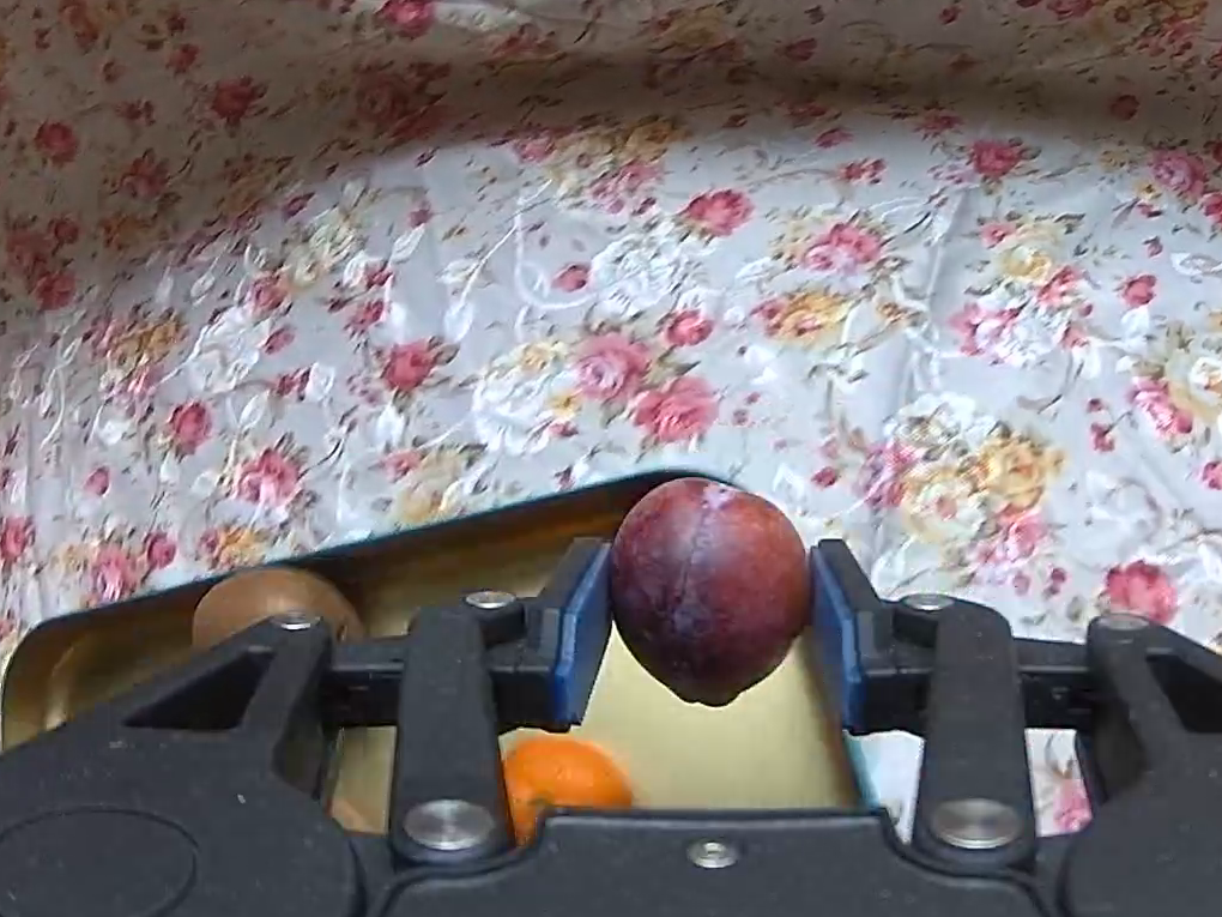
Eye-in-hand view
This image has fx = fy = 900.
- To pick up the dark purple round plum, how wide is it across? Reply in plain English.
- About 3.5 cm across.
- Can you tell how far the floral cloth is from the camera? Reply in plain English.
- About 38.8 cm from the camera.
- Which is further into the scene, the tray or the dark purple round plum? Reply in plain English.
- My answer is the tray.
